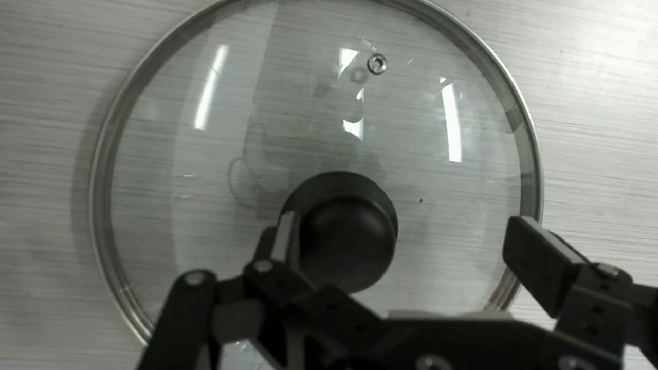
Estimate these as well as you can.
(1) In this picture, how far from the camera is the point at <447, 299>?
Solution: Looks like 23.5 cm.
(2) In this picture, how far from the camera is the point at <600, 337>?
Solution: Looks like 8.3 cm.
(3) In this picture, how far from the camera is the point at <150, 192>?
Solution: Looks like 20.5 cm.
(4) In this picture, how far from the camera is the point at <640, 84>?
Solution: Looks like 22.1 cm.
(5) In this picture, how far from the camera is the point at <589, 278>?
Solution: Looks like 11.2 cm.
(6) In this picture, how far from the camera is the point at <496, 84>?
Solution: Looks like 21.0 cm.
